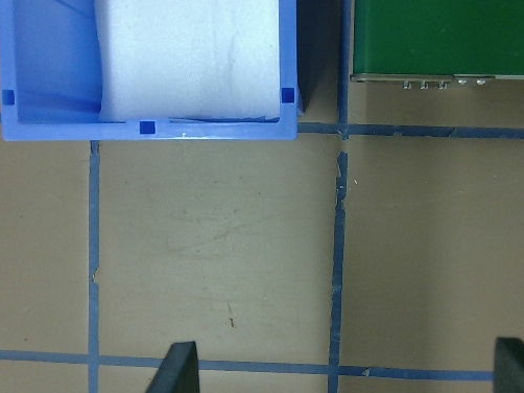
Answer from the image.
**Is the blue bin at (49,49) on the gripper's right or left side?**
left

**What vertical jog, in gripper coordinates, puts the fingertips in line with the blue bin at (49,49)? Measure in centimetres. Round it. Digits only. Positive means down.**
-13

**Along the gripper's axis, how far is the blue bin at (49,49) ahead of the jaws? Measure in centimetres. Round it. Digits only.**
22

